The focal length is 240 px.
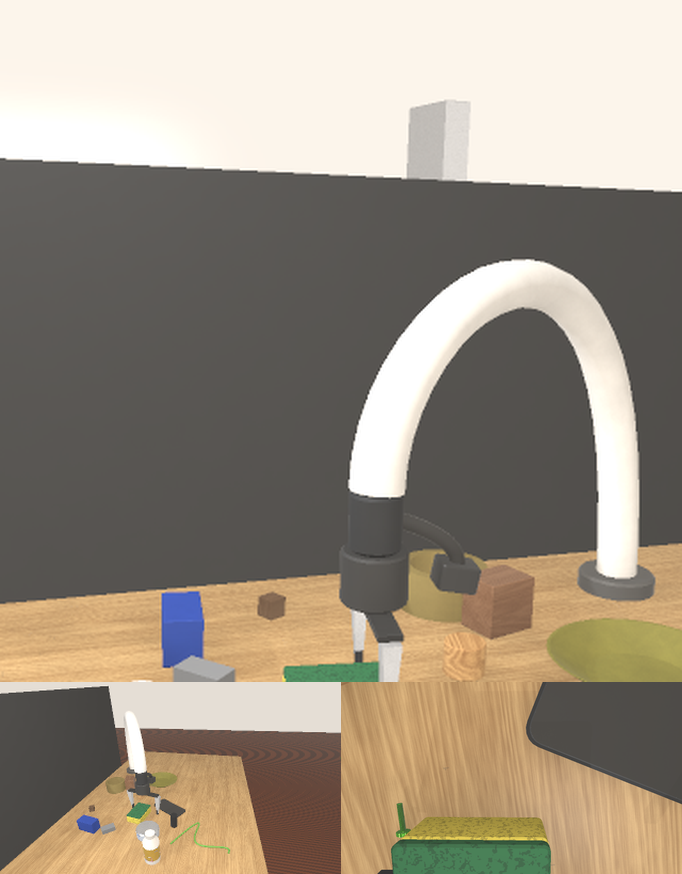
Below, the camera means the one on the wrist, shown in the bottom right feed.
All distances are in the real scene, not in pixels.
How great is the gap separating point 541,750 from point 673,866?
9.4 cm

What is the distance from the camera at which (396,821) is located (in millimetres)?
127

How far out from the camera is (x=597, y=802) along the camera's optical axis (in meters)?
0.122

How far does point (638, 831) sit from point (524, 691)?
0.305 feet

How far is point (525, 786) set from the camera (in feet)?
0.401

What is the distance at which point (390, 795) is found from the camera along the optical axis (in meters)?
0.125

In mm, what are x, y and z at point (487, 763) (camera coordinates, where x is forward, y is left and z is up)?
(121, 12, 7)

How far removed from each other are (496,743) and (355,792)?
0.079 meters

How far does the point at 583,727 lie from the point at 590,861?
0.072 m

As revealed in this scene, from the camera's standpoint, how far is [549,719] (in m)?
0.108

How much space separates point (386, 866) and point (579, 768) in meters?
0.117

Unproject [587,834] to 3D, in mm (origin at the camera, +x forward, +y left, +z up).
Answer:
(126, -41, -30)

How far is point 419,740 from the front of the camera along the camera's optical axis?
12.0 centimetres

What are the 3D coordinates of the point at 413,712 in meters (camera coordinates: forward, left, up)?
(0.117, 0.049, 0.032)

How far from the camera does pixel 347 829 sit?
12.9cm

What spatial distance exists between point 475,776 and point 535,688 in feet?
0.173

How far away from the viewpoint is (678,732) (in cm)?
10.8

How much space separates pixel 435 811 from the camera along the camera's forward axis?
126mm
